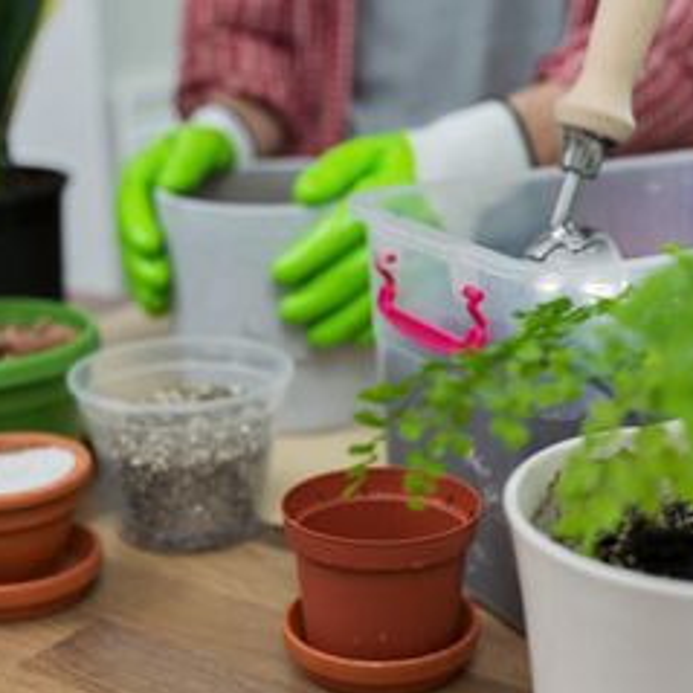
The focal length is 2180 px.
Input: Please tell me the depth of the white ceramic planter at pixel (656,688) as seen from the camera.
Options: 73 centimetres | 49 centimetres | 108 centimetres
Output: 73 centimetres
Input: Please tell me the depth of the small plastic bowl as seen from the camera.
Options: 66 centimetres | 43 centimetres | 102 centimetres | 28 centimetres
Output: 102 centimetres
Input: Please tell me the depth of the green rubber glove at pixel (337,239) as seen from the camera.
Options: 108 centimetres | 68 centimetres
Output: 108 centimetres
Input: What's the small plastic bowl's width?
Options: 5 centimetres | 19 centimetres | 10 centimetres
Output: 10 centimetres
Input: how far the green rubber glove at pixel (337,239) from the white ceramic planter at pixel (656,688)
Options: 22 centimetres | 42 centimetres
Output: 42 centimetres
